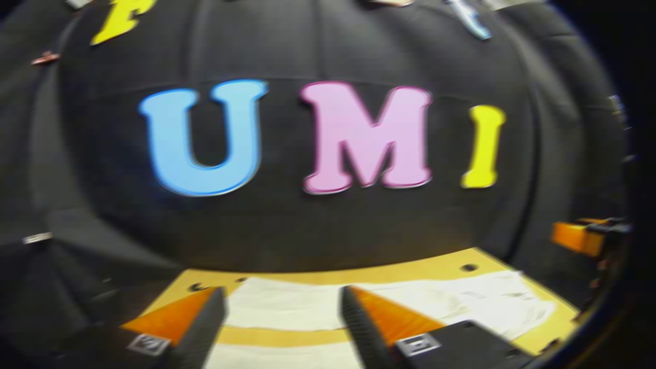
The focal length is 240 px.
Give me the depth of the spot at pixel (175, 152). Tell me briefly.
Approximately 484 millimetres.
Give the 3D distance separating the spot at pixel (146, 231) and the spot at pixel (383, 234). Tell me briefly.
Roughly 721 millimetres.
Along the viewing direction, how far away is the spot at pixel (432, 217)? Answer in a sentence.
It's 674 millimetres away.
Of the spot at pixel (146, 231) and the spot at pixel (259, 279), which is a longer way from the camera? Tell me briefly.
The spot at pixel (259, 279).
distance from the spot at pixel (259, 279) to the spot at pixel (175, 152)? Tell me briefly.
About 511 millimetres apart.
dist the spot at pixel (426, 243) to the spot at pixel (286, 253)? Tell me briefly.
About 456 millimetres, straight-line.
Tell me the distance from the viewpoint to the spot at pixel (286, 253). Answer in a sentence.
It's roughly 655 millimetres from the lens.
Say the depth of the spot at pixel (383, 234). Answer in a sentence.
It's roughly 665 millimetres from the lens.
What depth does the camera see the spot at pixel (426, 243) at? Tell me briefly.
709 millimetres.
